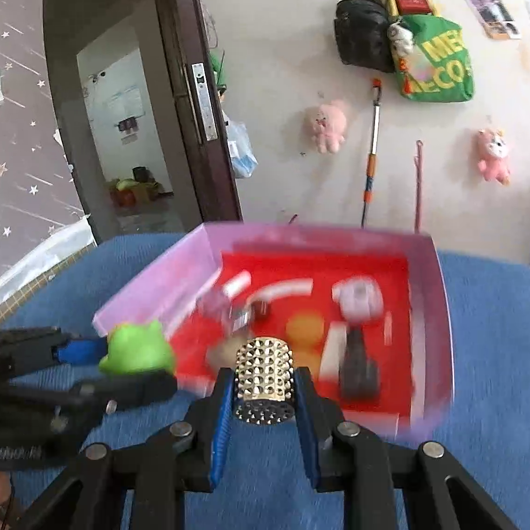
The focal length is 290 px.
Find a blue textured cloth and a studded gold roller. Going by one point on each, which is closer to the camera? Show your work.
Blue textured cloth: at (291, 525), depth ≈ 14.6 cm
Studded gold roller: at (262, 359), depth ≈ 11.5 cm
Compare the depths: 11.5 < 14.6
Closer to the camera: studded gold roller
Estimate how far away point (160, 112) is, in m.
1.258
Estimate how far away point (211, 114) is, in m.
0.642
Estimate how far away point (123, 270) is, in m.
0.496
